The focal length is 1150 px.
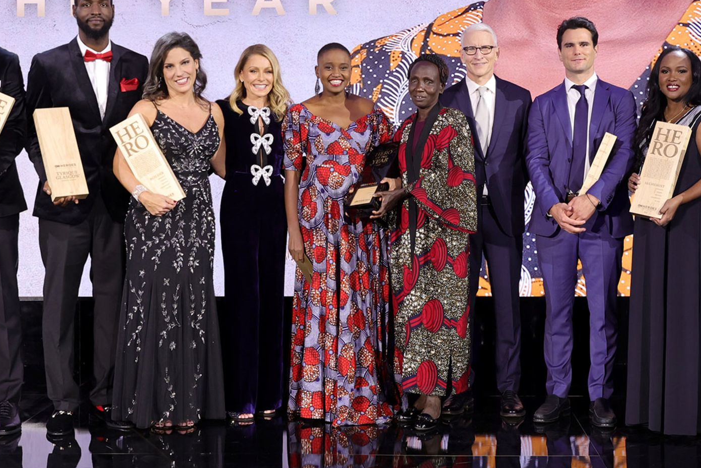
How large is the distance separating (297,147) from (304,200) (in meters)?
0.24

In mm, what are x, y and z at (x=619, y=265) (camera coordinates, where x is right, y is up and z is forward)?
(1234, -145, 5217)

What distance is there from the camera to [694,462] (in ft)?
14.7

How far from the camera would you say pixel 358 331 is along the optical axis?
17.0ft

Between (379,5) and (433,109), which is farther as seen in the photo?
(379,5)

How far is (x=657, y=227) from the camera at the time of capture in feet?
16.1

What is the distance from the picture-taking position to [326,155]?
5131mm

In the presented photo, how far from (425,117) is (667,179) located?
109 centimetres

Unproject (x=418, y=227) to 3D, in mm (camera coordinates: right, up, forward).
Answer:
(309, 29, 5162)

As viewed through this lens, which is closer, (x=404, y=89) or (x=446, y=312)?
(x=446, y=312)

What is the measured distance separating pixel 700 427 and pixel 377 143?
1875 millimetres

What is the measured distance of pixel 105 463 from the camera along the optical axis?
4.56 metres

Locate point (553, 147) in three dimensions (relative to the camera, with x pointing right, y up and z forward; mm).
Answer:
(940, 401, 5244)

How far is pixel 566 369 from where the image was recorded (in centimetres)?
529

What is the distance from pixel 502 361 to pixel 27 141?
2.38 metres

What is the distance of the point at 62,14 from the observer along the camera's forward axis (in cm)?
646

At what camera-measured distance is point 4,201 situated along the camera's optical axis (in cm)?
501

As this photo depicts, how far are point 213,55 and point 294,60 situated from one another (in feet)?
1.48

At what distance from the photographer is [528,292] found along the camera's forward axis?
619 cm

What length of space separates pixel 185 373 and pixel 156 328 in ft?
0.77
